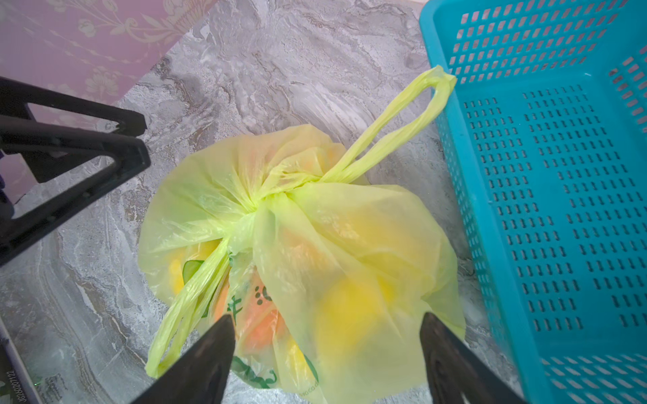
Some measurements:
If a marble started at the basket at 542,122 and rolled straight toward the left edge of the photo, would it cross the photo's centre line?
yes
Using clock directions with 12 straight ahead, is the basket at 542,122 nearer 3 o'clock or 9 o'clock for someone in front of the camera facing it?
9 o'clock
